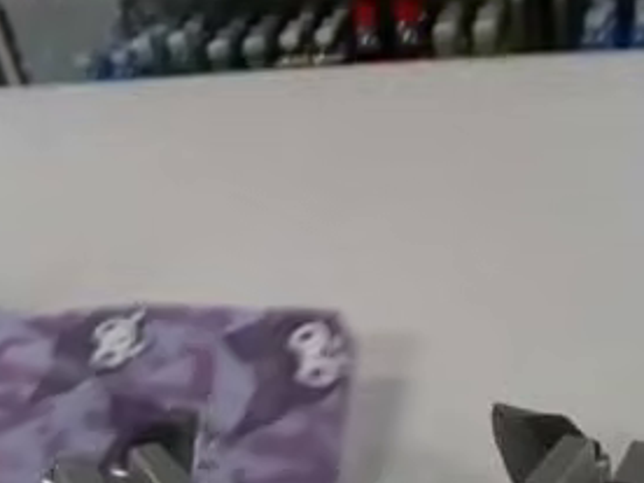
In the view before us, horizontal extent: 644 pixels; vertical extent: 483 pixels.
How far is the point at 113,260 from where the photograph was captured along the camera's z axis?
419mm

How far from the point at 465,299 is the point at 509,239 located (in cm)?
5.2

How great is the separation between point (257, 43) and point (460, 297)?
4.049 ft

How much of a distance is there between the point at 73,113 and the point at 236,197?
23.7 cm

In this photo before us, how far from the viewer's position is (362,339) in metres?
0.33

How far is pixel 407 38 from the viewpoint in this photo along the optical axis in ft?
4.59

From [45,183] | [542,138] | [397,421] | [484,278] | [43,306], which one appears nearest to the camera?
[397,421]

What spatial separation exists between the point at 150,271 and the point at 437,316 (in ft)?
0.52

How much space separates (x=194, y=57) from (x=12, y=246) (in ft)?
3.81

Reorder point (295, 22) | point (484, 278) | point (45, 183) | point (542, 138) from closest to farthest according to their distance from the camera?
1. point (484, 278)
2. point (542, 138)
3. point (45, 183)
4. point (295, 22)

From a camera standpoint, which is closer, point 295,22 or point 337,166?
point 337,166

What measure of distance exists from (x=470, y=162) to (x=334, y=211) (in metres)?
0.09

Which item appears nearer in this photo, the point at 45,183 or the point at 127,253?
the point at 127,253

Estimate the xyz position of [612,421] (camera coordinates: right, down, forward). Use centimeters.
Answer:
(10.2, 6.3, 26.1)

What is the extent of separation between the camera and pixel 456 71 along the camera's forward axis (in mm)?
562

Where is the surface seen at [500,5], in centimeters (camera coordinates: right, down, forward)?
(32.5, -42.4, 142.4)

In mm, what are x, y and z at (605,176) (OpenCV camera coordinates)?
(149, -34, 403)

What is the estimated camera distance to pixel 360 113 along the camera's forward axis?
527mm

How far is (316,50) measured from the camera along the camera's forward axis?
1.46 m

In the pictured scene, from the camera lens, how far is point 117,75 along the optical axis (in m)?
1.58

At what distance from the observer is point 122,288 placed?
15.51 inches

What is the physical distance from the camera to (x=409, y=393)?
0.955 ft
